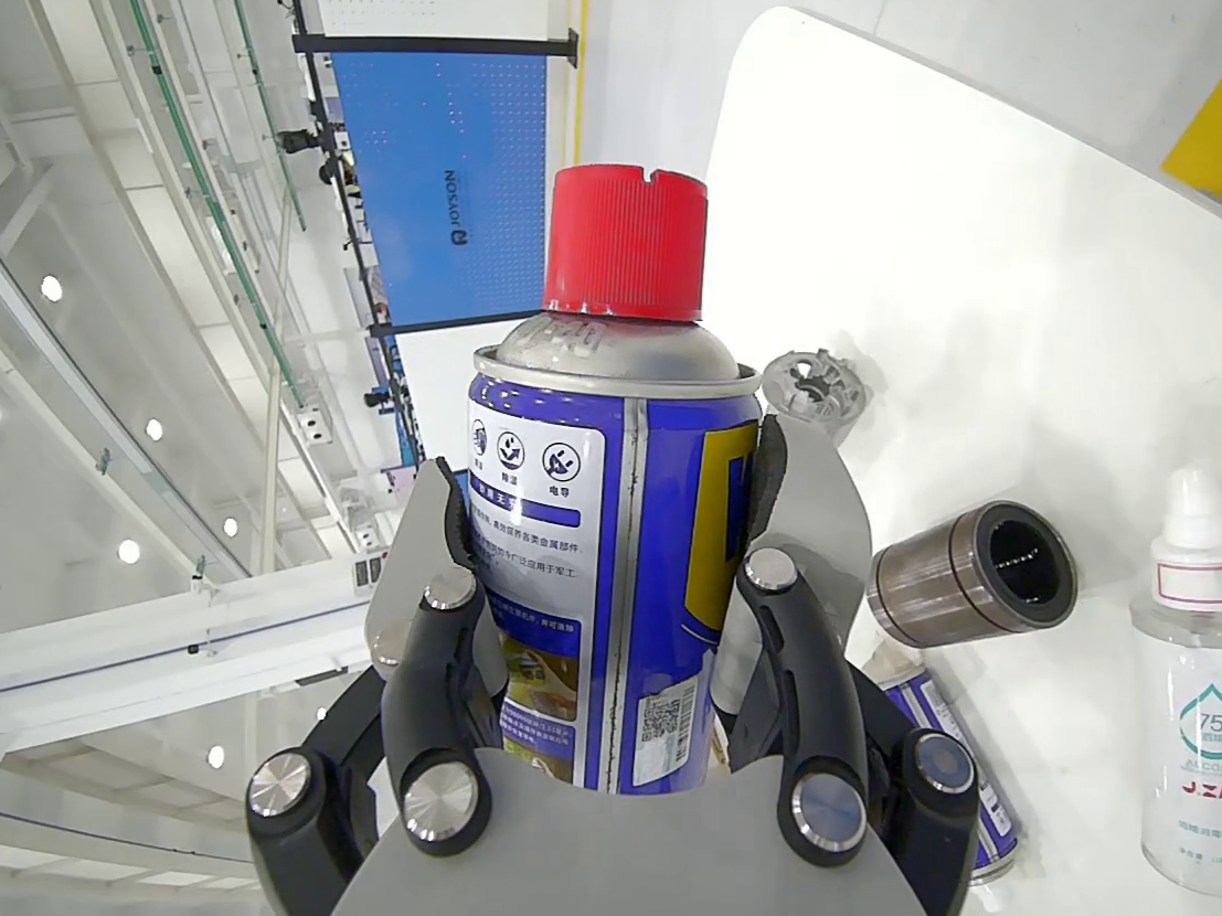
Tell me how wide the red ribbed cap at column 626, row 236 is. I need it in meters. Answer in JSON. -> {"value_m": 0.030}
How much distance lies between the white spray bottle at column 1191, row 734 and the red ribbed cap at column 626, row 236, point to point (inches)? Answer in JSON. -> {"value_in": 8.5}
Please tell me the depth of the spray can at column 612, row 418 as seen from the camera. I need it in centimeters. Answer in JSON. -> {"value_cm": 9.1}
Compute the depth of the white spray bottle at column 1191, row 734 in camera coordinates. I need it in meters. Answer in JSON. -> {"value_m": 0.142}
